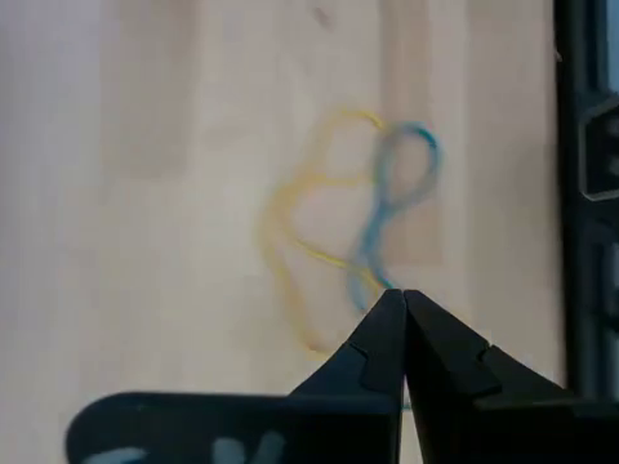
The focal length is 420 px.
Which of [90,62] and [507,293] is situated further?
[90,62]

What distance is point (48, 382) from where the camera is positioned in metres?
0.21

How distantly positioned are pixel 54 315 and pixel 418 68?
21.7 centimetres

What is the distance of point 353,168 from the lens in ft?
0.69

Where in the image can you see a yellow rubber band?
[302,245]

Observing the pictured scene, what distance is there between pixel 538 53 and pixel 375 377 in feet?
0.73

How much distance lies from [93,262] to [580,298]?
24.1 cm

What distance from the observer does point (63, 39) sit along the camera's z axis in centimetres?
22.3

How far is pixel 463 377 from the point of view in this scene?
6.1cm

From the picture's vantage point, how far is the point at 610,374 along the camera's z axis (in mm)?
191

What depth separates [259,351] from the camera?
203mm

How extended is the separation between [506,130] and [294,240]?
123 mm

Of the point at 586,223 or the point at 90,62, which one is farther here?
the point at 90,62

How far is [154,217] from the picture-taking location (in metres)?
0.21

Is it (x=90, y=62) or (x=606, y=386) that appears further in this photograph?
(x=90, y=62)

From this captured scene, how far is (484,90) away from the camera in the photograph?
0.21 metres

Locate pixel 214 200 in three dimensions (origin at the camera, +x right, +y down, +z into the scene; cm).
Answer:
(-4.6, -1.6, 21.2)

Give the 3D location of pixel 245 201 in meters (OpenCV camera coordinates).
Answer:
(-0.031, -0.015, 0.211)
